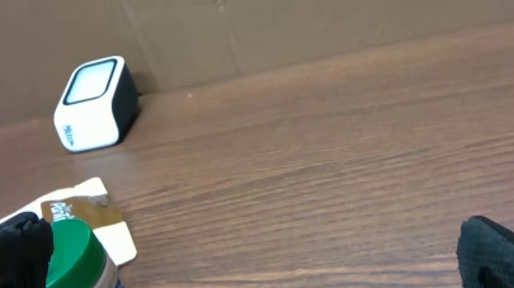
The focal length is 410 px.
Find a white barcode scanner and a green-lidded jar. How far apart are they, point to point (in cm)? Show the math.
White barcode scanner: pixel (95, 112), depth ≈ 54.7 cm
Green-lidded jar: pixel (84, 284), depth ≈ 25.4 cm
Offset across the image ≈ 14.2 cm
Depth offset = 54.7 − 25.4 = 29.3 cm
Straight-line distance = √(offset across the image² + depth offset²) = √(14.2² + 29.3²) = 32.6 cm
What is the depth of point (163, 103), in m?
0.646
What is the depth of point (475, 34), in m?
0.556
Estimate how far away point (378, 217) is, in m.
0.327
